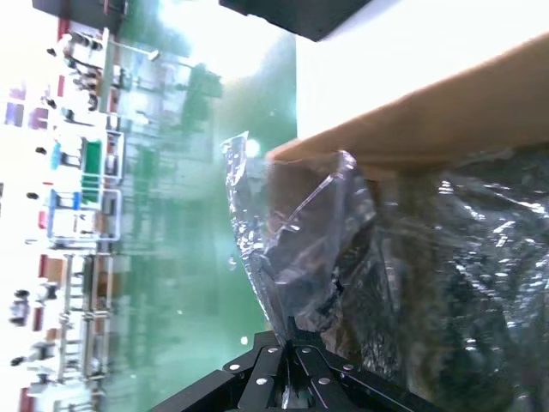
Report the depth value at point column 456, row 292. Report lengths in m. 0.29 m
depth from camera for point column 92, row 91
Report lengths in m. 4.12 m
Estimate the distance between the camera and point column 57, row 237. Report lengths in m. 5.62 m
Looking at this photo, what's the depth of point column 467, row 358? Report lengths in m. 0.28 m
distance from camera to point column 51, row 347? Report lengths in m. 5.58 m
distance camera point column 78, row 286
Report lengths in m. 5.63 m
3 m — is point column 43, row 168 closer than that to the camera? (Y/N) N
